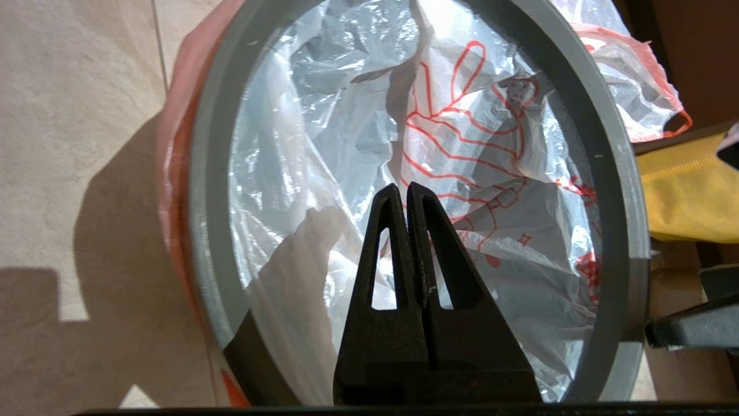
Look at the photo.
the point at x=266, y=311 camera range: 5.5 inches.
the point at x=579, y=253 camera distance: 8.6 inches.
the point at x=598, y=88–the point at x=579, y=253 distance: 3.7 inches.
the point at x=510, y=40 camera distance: 8.2 inches.
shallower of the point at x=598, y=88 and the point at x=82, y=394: The point at x=598, y=88.
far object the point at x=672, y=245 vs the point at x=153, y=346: The point at x=672, y=245.
